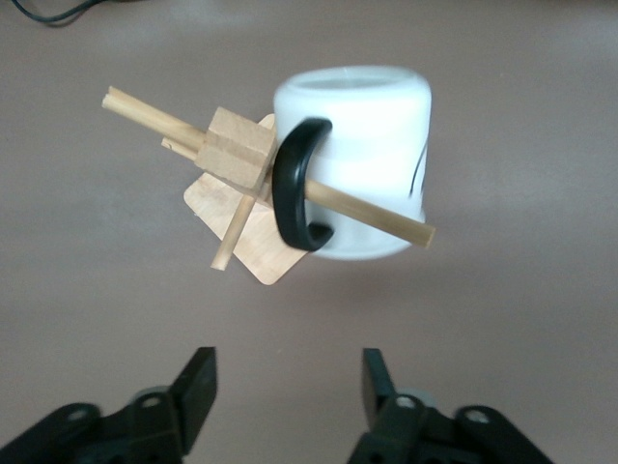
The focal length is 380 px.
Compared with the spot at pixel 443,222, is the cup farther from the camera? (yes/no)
No

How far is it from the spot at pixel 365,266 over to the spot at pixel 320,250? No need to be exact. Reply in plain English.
That's roughly 0.31 metres.

